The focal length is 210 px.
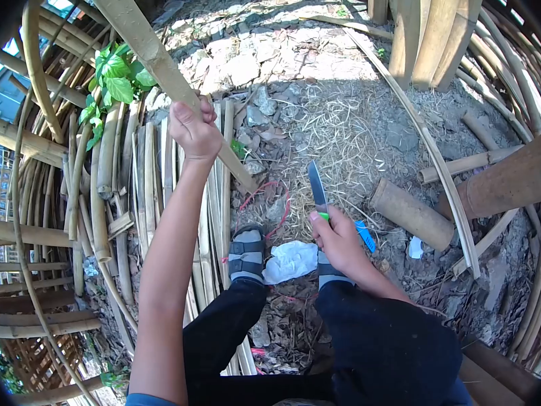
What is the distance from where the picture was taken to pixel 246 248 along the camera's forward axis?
537mm

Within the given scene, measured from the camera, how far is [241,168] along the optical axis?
0.503 m

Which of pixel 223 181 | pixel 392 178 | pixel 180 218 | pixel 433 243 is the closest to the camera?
pixel 180 218

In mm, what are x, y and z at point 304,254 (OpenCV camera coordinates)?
(95, 143, 560)

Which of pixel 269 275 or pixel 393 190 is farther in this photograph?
pixel 269 275

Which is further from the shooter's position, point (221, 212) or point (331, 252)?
point (221, 212)

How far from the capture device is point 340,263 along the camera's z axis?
0.290 metres

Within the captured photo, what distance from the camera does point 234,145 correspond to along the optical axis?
645mm

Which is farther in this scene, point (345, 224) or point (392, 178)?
point (392, 178)

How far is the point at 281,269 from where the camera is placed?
1.823ft

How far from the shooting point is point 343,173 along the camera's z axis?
582 millimetres

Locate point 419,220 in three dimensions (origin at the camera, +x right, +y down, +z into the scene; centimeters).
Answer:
(37.4, 4.2, 42.4)

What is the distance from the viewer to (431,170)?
40.4 cm

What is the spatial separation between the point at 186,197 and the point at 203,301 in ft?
1.419

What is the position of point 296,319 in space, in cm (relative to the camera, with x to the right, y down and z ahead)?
(7.7, 34.4, 54.7)

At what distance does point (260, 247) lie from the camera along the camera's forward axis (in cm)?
55.4

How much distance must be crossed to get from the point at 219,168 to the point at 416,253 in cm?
63.7

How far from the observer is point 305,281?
22.12 inches

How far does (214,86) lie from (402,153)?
2.476 feet

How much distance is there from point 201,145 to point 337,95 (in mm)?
540

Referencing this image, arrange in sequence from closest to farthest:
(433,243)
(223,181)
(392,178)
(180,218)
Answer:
(180,218) → (433,243) → (392,178) → (223,181)

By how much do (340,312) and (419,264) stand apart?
356mm

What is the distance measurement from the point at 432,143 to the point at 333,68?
477 millimetres
